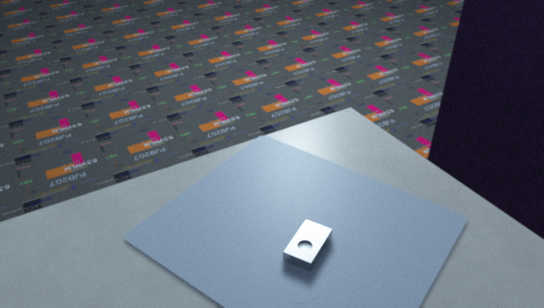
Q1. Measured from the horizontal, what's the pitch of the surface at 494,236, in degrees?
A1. 0

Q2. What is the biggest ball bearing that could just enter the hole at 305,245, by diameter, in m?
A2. 0.018

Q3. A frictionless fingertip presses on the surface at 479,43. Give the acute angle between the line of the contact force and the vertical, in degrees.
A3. 90

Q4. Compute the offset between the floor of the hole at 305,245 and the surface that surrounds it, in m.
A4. 0.004

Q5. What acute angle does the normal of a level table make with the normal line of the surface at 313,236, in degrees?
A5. 0

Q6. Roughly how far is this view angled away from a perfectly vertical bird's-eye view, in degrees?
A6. 54

